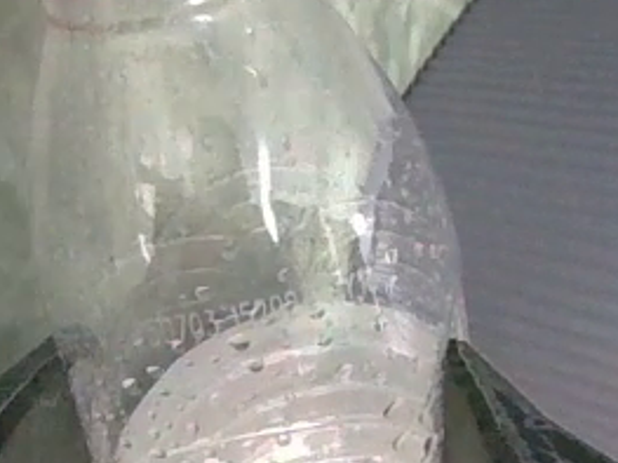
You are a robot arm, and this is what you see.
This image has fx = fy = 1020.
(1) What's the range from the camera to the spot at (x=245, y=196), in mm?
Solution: approximately 118 mm
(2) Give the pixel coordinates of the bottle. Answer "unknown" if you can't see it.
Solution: (x=238, y=182)
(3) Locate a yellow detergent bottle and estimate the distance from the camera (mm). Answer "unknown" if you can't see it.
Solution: unknown
